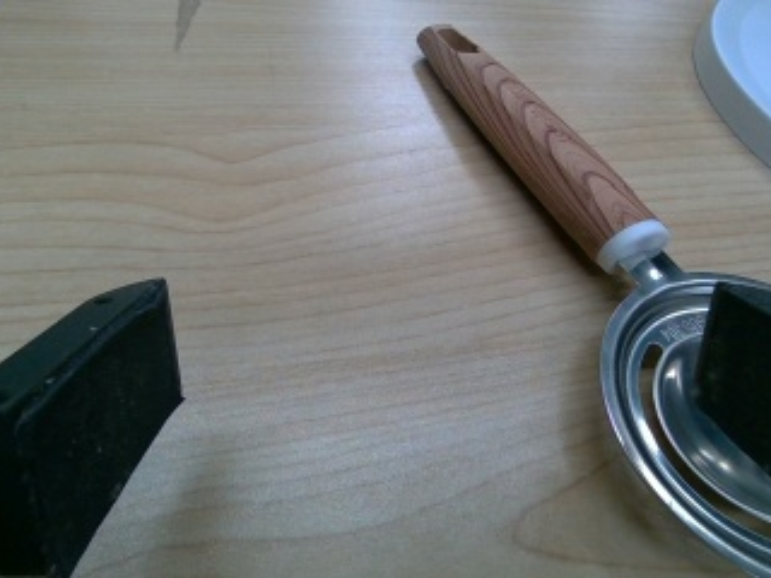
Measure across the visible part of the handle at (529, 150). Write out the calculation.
Actual size ≈ 1.9 cm
Edge pixels: (511, 167), (562, 122)
Size in the image = √((562 - 511)² + (167 - 122)²) = 68 px
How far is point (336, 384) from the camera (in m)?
0.12
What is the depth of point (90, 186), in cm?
15.0
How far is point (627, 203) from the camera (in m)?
0.13
